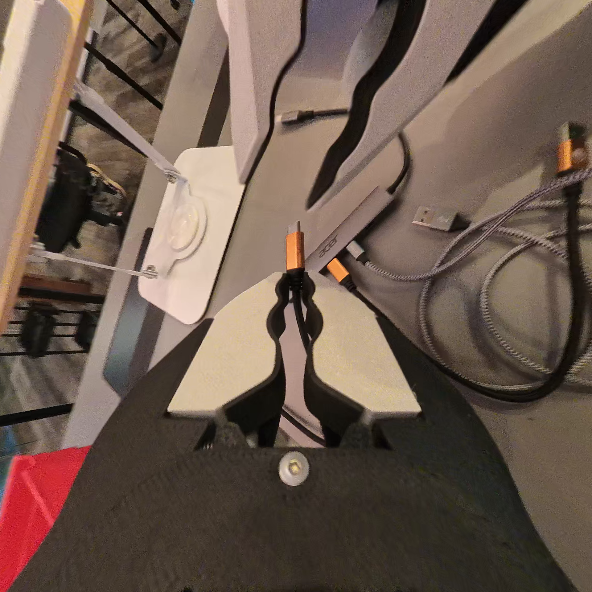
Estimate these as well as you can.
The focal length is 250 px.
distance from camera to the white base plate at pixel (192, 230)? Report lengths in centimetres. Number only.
31.6
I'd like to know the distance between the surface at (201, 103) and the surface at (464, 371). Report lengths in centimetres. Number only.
46.5
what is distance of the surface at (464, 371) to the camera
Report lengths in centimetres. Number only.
16.0
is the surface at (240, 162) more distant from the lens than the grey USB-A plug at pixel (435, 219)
No
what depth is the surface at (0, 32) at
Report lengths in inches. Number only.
6.7
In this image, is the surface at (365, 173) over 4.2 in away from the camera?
Yes
